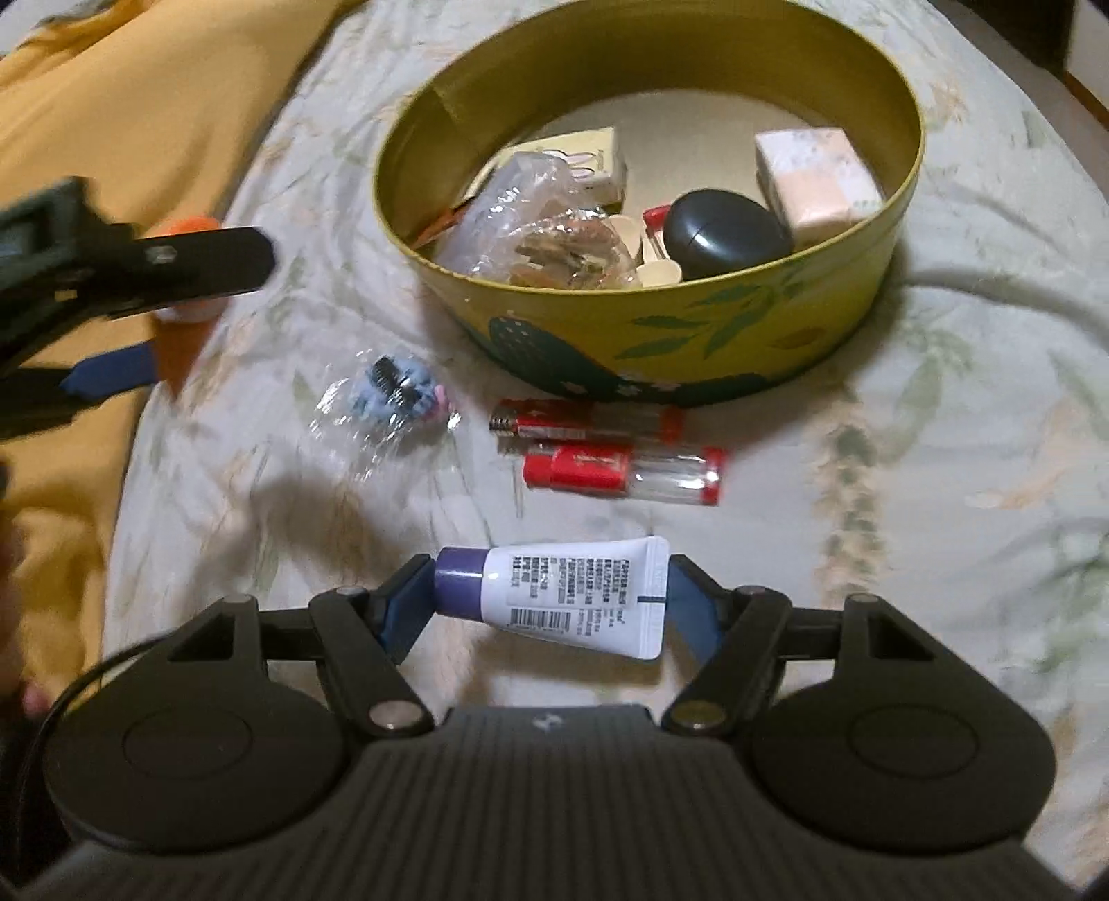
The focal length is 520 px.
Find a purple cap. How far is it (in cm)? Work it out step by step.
Location: (459, 567)
Edges: (456, 618), (462, 547)
Apparent span = sqrt((462 - 456)**2 + (618 - 547)**2) = 71 px
Real span ~ 1.9 cm
Distance from the camera = focal length * real span / apparent span = 520 * 1.9 / 71 = 13.9 cm
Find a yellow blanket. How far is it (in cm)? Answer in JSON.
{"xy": [159, 142], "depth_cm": 33.0}
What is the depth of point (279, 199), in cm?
36.8
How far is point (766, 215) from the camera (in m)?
0.205
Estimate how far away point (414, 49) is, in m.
0.427
